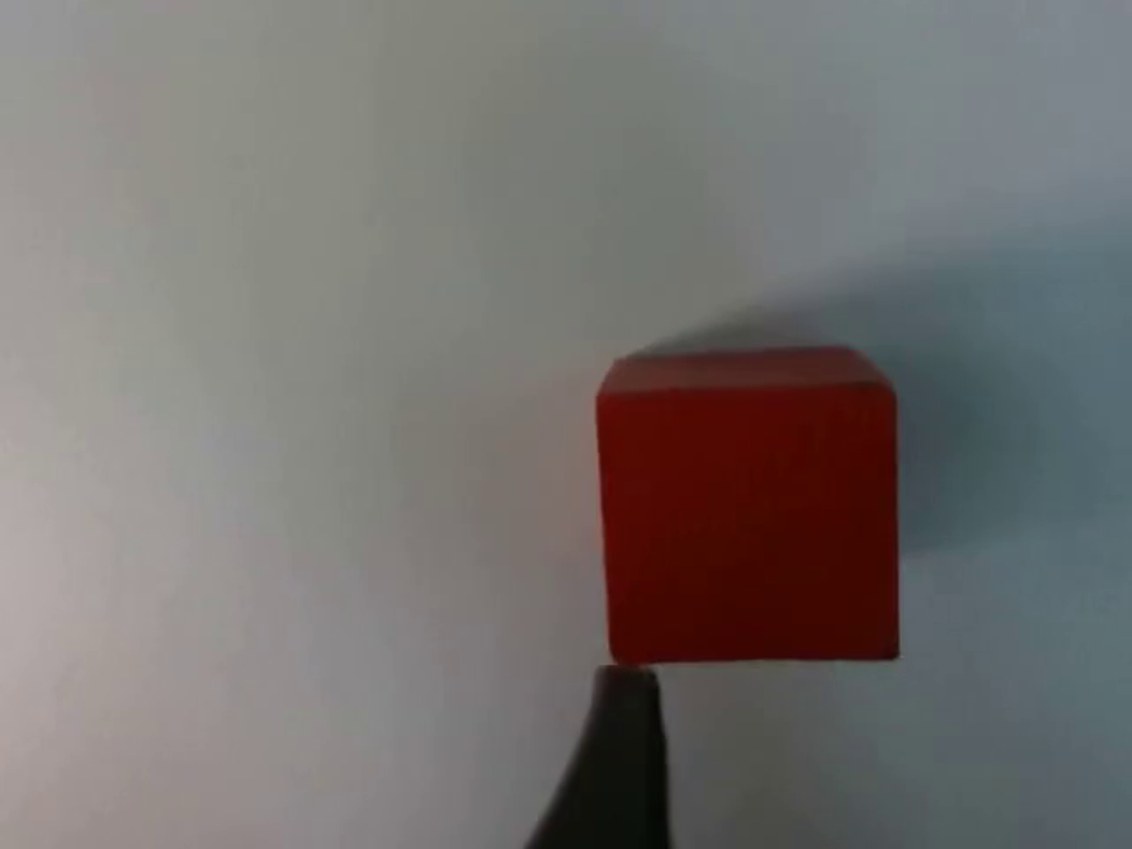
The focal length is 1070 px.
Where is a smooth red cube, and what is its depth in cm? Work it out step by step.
Position in the image: (749, 464)
Edges: (601, 507), (895, 503)
Apparent size = √((895 − 601)² + (507 − 503)²) = 294 px
True size ≈ 4.8 cm
Distance = focal length × true size / apparent size = 1070 × 4.8 / 294 = 17.5 cm
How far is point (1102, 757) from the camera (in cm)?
22.9
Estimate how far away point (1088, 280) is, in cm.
21.4
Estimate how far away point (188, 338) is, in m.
0.241
